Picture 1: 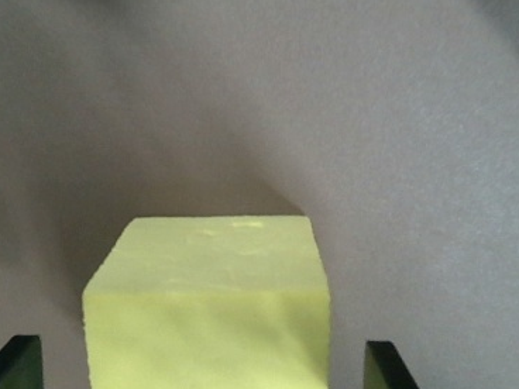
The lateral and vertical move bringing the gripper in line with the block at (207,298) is 0.3 cm right and 3.0 cm up.
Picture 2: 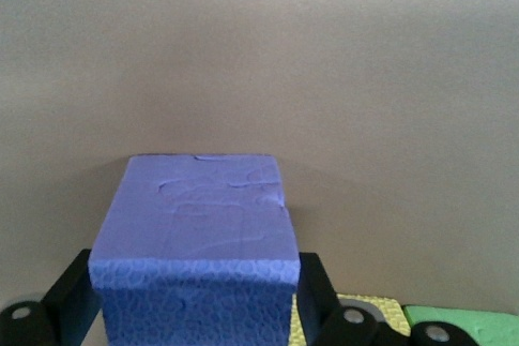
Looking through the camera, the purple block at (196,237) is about 12.5 cm away.
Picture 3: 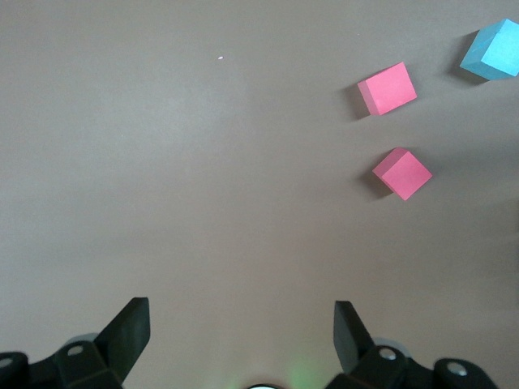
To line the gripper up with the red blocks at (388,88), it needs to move 20.3 cm right.
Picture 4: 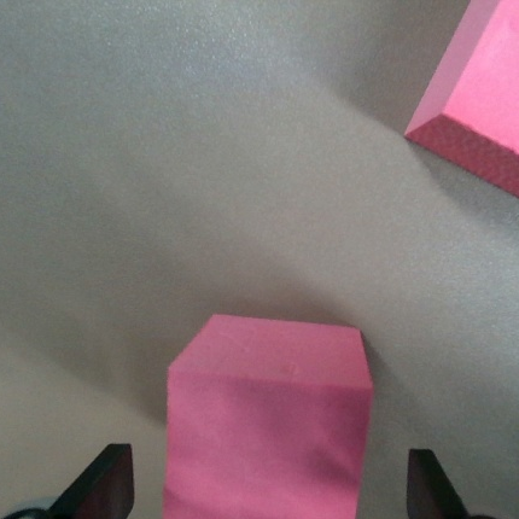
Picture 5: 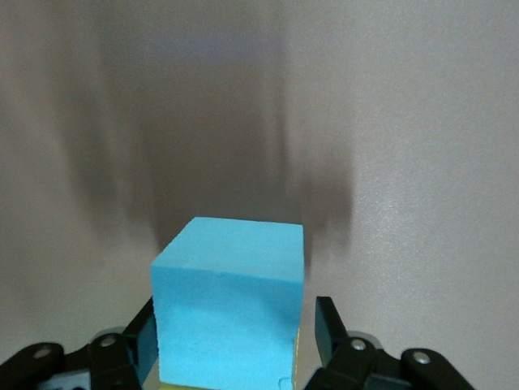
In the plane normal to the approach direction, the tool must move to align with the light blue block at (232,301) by 0.1 cm left and 2.6 cm up.
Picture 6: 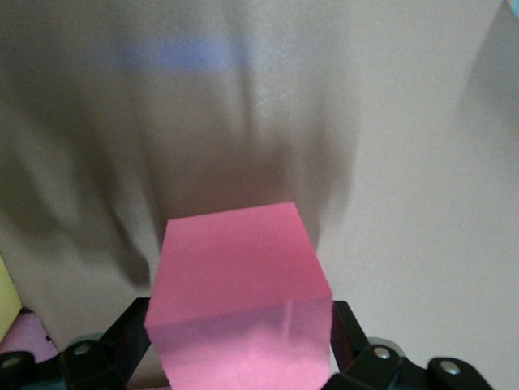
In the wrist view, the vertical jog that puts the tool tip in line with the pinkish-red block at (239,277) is 4.0 cm up.
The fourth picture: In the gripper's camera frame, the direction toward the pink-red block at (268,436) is up.
